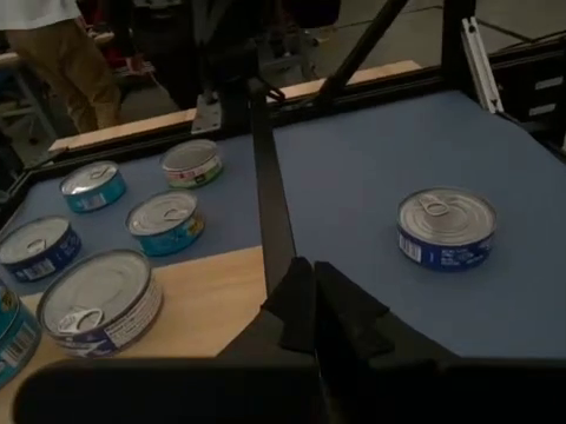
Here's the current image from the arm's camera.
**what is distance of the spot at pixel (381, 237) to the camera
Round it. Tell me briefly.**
The distance between the lens and the spot at pixel (381, 237) is 39 centimetres.

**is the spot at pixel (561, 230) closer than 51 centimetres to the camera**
Yes

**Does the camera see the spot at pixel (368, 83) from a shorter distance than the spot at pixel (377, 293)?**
No

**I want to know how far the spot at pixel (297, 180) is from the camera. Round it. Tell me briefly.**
Measured from the camera, the spot at pixel (297, 180) is 49 centimetres away.

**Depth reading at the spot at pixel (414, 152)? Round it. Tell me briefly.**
In camera coordinates, the spot at pixel (414, 152) has a depth of 49 centimetres.

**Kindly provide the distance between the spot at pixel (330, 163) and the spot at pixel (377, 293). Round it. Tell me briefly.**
The distance from the spot at pixel (330, 163) to the spot at pixel (377, 293) is 23 centimetres.

